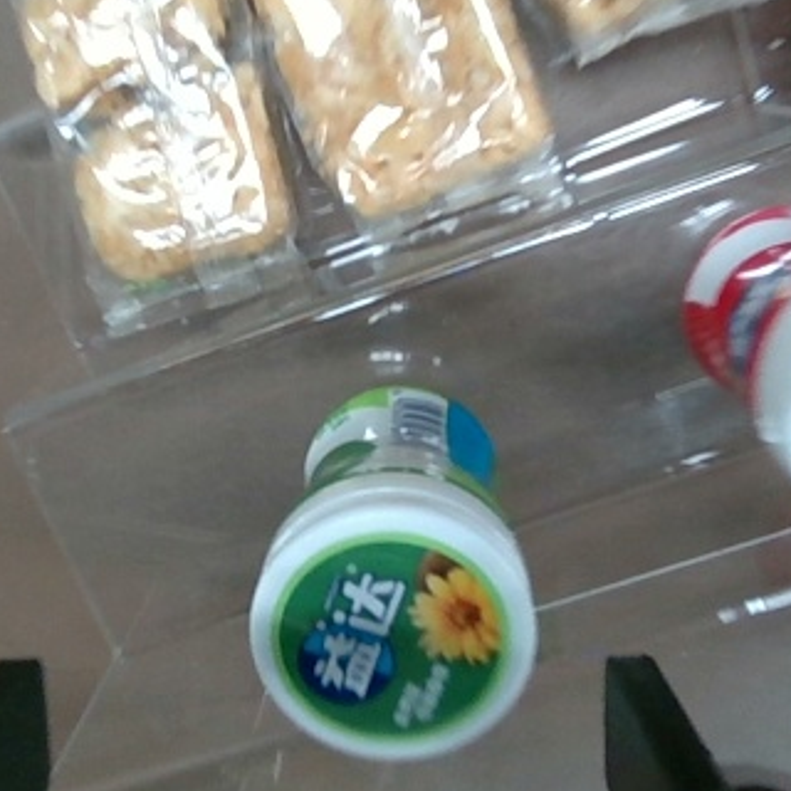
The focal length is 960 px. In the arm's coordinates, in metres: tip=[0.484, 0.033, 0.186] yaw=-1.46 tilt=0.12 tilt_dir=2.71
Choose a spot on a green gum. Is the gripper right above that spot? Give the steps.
Green gum: at (389, 621)
Where the gripper would land: (351, 592)
Error right in the picture ≈ 0.007 m
Error up in the picture ≈ -0.006 m
Picture right, in the arm's axes = (cos(yaw), sin(yaw)) = (cos(-1.46), sin(-1.46)) = (0.111, -0.994)
Picture up, in the arm's axes = (-sin(yaw), cos(yaw)) = (0.994, 0.111)
Move = error right * picture right + error up * picture up = 0.007 * (0.111, -0.994) + (-0.006) * (0.994, 0.111) = (-0.005, -0.008) m
Target = tip + move = (0.484, 0.033) + (-0.005, -0.008) = (0.479, 0.025) m
Length of the move = sqrt((-0.005)^2 + (-0.008)^2) = 0.009 m
Lined up (within 0.02 m)? 0.009 < 0.02, so yes
